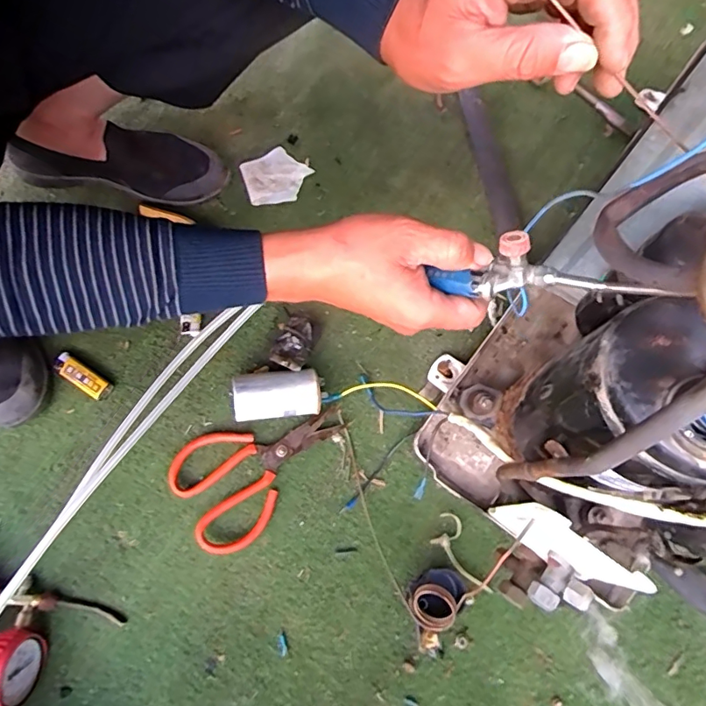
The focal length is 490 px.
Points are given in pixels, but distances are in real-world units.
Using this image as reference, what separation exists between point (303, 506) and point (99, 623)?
0.757 ft

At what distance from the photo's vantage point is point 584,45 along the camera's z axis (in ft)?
0.779

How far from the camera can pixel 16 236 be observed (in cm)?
30.7

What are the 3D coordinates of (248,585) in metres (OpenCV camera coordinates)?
(-0.108, 0.238, 0.509)

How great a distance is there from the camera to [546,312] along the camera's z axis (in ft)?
2.013

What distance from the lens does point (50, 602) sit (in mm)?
488

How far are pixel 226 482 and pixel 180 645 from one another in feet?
0.522

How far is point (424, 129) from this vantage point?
28.23 inches

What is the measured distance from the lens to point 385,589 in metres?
0.524

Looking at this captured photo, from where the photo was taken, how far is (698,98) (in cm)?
34.1

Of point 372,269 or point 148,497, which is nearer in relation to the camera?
point 372,269

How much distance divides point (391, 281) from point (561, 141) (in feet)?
1.766

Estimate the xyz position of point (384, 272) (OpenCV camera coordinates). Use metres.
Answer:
(0.021, -0.055, 0.333)

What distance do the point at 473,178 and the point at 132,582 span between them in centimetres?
64.1

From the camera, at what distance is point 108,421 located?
21.57 inches

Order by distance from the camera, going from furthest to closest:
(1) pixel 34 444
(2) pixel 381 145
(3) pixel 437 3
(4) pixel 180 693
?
(2) pixel 381 145
(1) pixel 34 444
(4) pixel 180 693
(3) pixel 437 3

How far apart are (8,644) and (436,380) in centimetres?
49.9

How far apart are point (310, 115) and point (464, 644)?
2.314 ft

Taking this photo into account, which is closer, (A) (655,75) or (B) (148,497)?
(B) (148,497)

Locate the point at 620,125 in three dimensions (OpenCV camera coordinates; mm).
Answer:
(362, -309, 674)

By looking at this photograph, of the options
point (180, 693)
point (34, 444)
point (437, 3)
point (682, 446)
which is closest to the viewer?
point (437, 3)

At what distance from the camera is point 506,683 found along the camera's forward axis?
499mm
